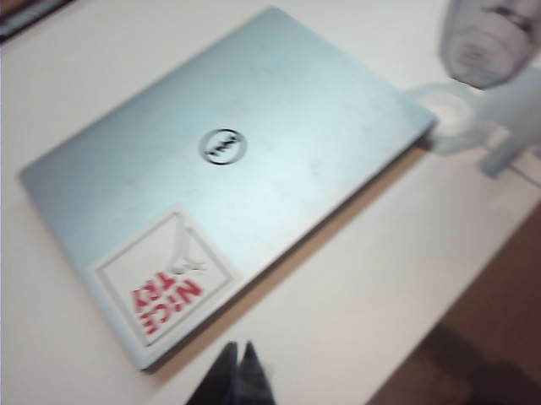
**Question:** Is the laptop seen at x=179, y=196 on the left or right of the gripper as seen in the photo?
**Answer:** left

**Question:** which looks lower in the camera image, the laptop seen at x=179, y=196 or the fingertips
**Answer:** the fingertips

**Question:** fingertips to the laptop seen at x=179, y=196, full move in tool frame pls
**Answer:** 3.1 inches to the left, then 3.0 inches down, then 9.0 inches forward

